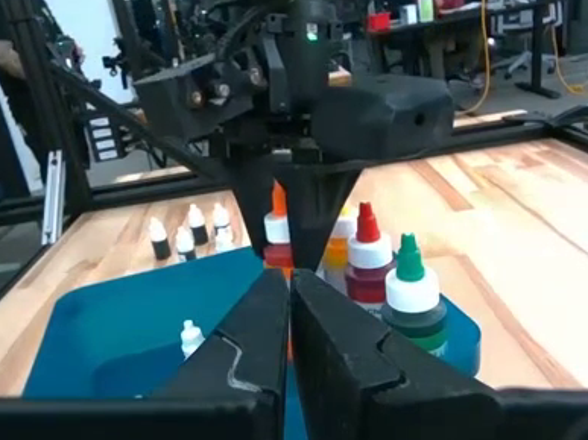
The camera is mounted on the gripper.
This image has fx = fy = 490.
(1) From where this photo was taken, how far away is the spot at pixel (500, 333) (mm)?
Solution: 369 mm
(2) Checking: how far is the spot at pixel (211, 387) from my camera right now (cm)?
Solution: 5.9 cm
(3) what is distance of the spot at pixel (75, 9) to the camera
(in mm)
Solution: 2629 mm
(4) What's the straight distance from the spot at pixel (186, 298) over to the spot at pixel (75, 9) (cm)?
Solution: 278.9 cm
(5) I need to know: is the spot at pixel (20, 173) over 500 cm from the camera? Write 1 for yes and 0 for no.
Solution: 0
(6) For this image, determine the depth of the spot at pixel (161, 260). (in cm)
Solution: 56.3 cm
